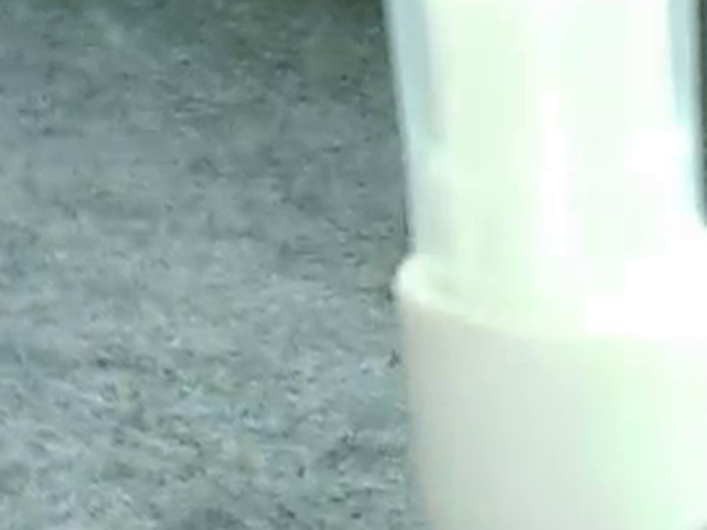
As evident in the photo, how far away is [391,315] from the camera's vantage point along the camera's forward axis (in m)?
0.29

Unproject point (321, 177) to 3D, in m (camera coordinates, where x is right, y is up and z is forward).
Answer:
(-0.009, 0.024, 0.340)

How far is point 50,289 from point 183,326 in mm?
35

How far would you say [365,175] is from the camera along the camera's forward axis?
13.42 inches

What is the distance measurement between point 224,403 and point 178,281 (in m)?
0.04

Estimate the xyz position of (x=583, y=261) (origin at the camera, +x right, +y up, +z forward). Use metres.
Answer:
(0.014, 0.000, 0.069)

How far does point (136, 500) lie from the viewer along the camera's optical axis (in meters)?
0.25

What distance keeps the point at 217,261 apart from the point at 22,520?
8.9 centimetres

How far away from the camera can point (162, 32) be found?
1.319 ft

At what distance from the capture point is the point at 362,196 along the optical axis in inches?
13.11

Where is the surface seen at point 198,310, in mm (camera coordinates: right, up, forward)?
(-37, -11, 297)

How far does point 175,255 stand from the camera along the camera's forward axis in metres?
0.31

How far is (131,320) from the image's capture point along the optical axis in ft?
0.96

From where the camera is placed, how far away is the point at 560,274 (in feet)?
0.23

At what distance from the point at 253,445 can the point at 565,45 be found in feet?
0.67

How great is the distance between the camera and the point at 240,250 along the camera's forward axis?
1.031 ft

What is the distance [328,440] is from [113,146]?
130 mm
